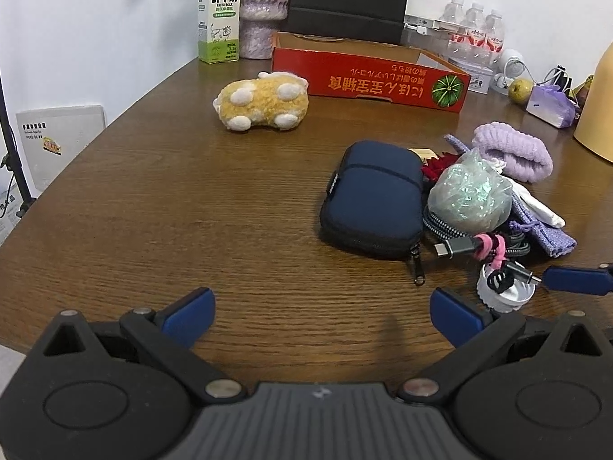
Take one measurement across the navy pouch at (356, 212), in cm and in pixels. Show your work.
Real span ≈ 7.3 cm
Opposite edges: (320, 213), (422, 212)
Apparent span = √((422 - 320)² + (213 - 212)²) = 102 px
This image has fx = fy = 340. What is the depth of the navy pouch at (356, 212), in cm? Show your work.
Depth = focal length × real span / apparent span = 340 × 7.3 / 102 = 24.3 cm
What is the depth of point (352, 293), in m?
0.198
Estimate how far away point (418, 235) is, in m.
0.218
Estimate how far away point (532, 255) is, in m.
0.238
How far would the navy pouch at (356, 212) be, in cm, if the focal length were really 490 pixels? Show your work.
Depth = focal length × real span / apparent span = 490 × 7.3 / 102 = 35.1 cm
